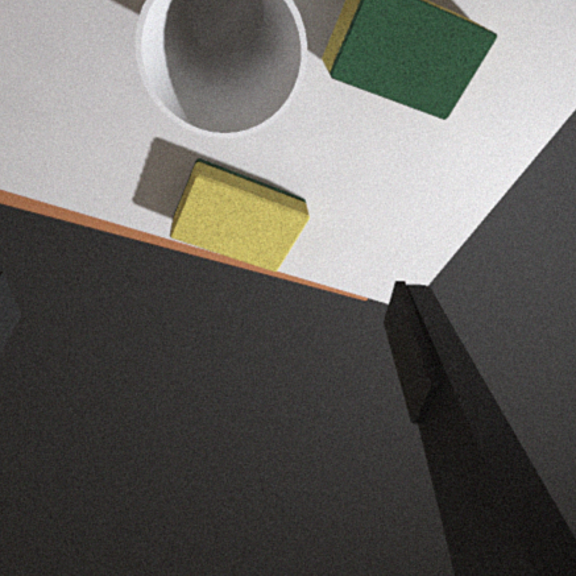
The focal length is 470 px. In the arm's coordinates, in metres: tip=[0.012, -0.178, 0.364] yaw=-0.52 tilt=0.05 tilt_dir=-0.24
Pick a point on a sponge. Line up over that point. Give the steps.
Sponge: at (405, 48)
Spot straight below the gripper: (222, 16)
Error right in the picture ≈ 0.116 m
Error up in the picture ≈ -0.008 m
Picture right, in the arm's axes = (cos(yaw), sin(yaw)) = (cos(-0.52), sin(-0.52)) = (0.868, -0.497)
Picture up, in the arm's axes = (-sin(yaw), cos(yaw)) = (0.497, 0.868)
Move = error right · picture right + error up · picture up = 0.116 · (0.868, -0.497) + (-0.008) · (0.497, 0.868) = (0.097, -0.065) m
Goal = tip + move = (0.012, -0.178) + (0.097, -0.065) = (0.109, -0.243) m
Distance to move = √(0.097² + (-0.065)²) = 0.117 m
Lined up already (within 0.02 m)? 0.117 ≥ 0.02, so no
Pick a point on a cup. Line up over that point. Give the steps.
Cup: at (220, 48)
Spot straight below the gripper: (222, 16)
Error right in the picture ≈ -0.002 m
Error up in the picture ≈ -0.020 m
Picture right, in the arm's axes = (cos(yaw), sin(yaw)) = (cos(-0.52), sin(-0.52)) = (0.868, -0.497)
Picture up, in the arm's axes = (-sin(yaw), cos(yaw)) = (0.497, 0.868)
Move = error right · picture right + error up · picture up = -0.002 · (0.868, -0.497) + (-0.020) · (0.497, 0.868) = (-0.012, -0.016) m
Goal = tip + move = (0.012, -0.178) + (-0.012, -0.016) = (0.000, -0.194) m
Distance to move = √((-0.012)² + (-0.016)²) = 0.02000 m
Lined up already (within 0.02 m)? 0.02000 ≥ 0.02, so no
